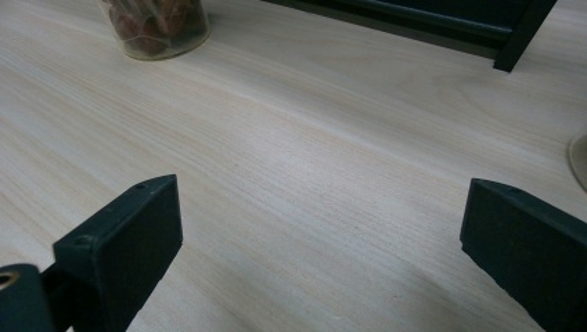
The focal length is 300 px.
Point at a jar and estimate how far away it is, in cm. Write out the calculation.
Position in the image: (159, 26)
Edge pixels: (114, 29), (208, 29)
Apparent size = 208 - 114 = 94 px
True size ~ 5.8 cm
Depth = focal length * true size / apparent size = 300 * 5.8 / 94 = 18.5 cm
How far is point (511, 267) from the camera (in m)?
0.07
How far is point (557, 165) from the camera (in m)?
0.13
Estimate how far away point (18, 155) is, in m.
0.15
